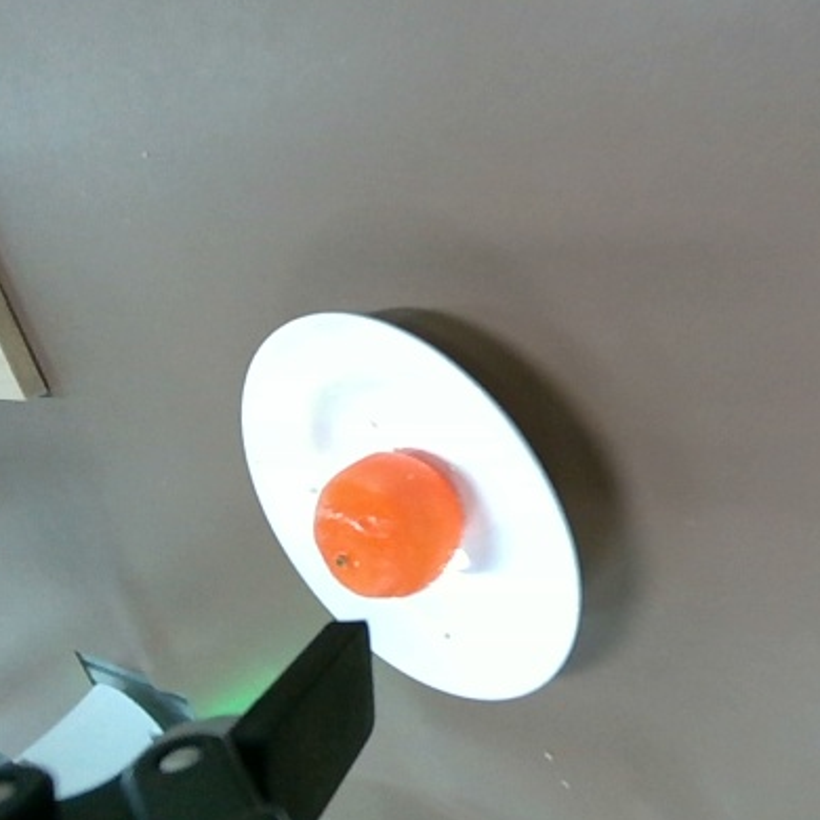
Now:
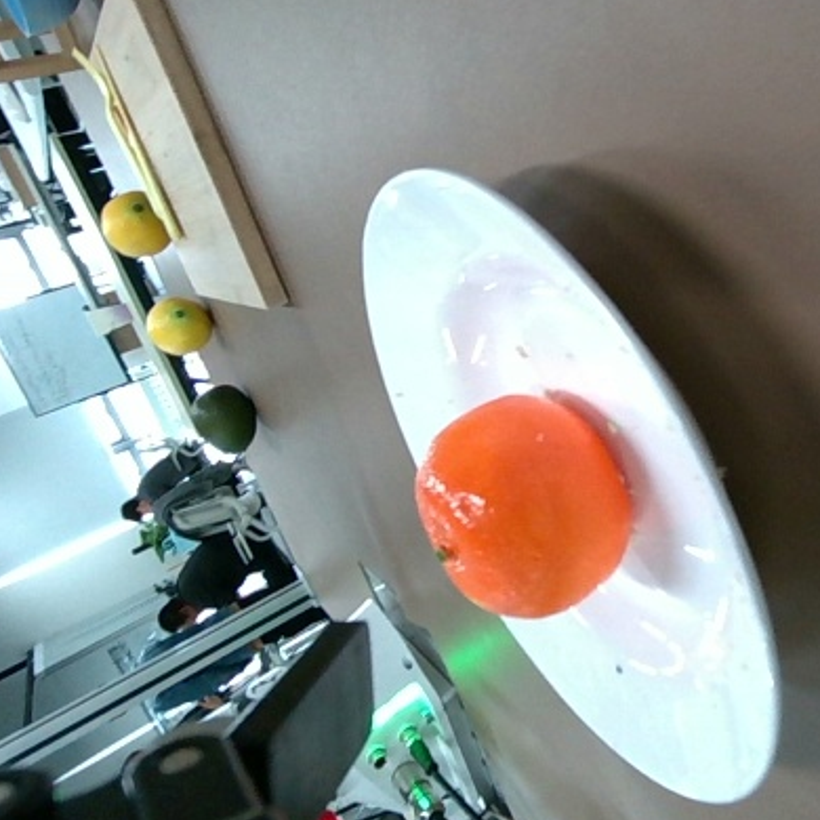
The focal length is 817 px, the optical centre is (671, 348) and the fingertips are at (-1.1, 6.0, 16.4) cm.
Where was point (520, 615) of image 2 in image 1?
[395, 594]
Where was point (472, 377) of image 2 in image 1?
[328, 444]
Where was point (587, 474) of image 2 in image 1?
[441, 498]
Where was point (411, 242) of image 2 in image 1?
[300, 357]
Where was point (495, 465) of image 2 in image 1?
[384, 496]
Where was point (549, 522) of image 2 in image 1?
[421, 530]
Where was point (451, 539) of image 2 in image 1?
[349, 549]
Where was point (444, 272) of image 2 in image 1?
[322, 376]
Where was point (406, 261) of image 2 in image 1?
[291, 368]
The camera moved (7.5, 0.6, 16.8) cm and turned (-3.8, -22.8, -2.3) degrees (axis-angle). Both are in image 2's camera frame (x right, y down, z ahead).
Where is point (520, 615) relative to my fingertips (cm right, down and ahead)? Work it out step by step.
In image 1: (395, 594)
Lens distortion: small
Without the rotation = (395, 594) rotated by (3.8, 22.8, 2.3) degrees = (724, 520)
Parallax in x = 724 - 520 = 204 px
Pixels from centre = 724 - 671 = 53 px
Depth = (focal length × move right - pixels from centre × move ahead) / parallax = (817 × 7.5 - 53 × 16.8) / 204 = (6127.5 - 890.4) / 204 = 5237.1 / 204 = 25.7 cm
Right of the camera = (x - centre x) × depth / focal length = (520 - 671) × 25.7 / 817 = -4.7 cm
Down from the camera = (y - centre y) × depth / focal length = (615 - 348) × 25.7 / 817 = 8.4 cm
Offset = (right, down, depth) - fingertips = (-4.7, 8.4, 25.7) - (-1.1, 6.0, 16.4) = (-3.6, 2.4, 9.3) cm
Is that point where the fingertips would close? no
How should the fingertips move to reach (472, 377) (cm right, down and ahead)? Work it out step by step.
In image 1: (328, 444)
Lens distortion: small
Without the rotation = (328, 444) rotated by (3.8, 22.8, 2.3) degrees = (670, 377)
Parallax in x = 670 - 472 = 198 px
Pixels from centre = 670 - 671 = -1 px
Depth = (focal length × move right - pixels from centre × move ahead) / parallax = (817 × 7.5 - (-1) × 16.8) / 198 = (6127.5 - (-16.8)) / 198 = 6144.3 / 198 = 31.0 cm
Right of the camera = (x - centre x) × depth / focal length = (472 - 671) × 31.0 / 817 = -7.6 cm
Down from the camera = (y - centre y) × depth / focal length = (377 - 348) × 31.0 / 817 = 1.1 cm
Offset = (right, down, depth) - fingertips = (-7.6, 1.1, 31.0) - (-1.1, 6.0, 16.4) = (-6.5, -4.9, 14.6) cm
Is that point where the fingertips would close? no
